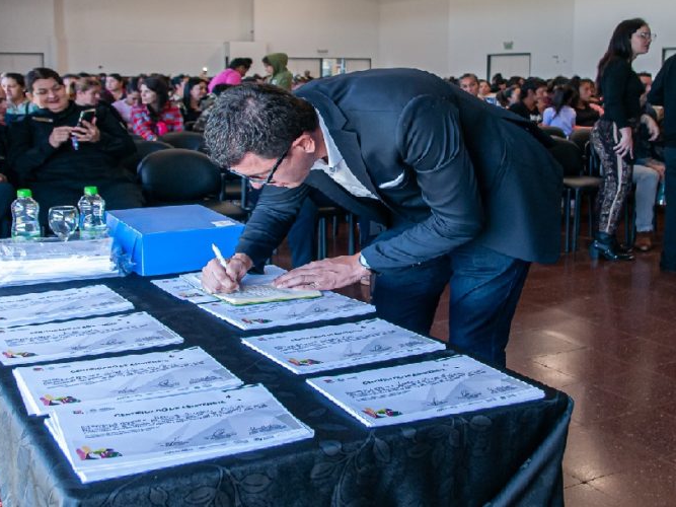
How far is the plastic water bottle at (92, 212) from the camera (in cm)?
284.4
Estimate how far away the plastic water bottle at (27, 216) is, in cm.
292.2
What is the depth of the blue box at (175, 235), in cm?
221.5
